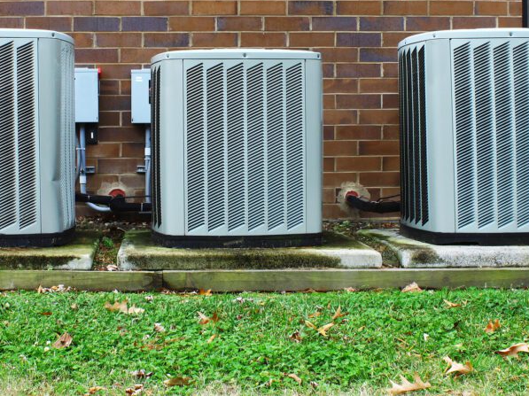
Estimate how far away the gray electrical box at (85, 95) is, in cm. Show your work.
Edges: (86, 67), (86, 123)
Real span ≈ 37.8 cm
Span in pixels = 123 - 67 = 56 px
Focal length ≈ 770 px
Depth = focal length × real span / span in pixels = 770 × 37.8 / 56 = 519.7 cm
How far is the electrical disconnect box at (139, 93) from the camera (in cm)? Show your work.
Edges: (140, 68), (140, 125)
Real span ≈ 37.9 cm
Span in pixels = 125 - 68 = 57 px
Depth = focal length × real span / span in pixels = 770 × 37.9 / 57 = 512.0 cm
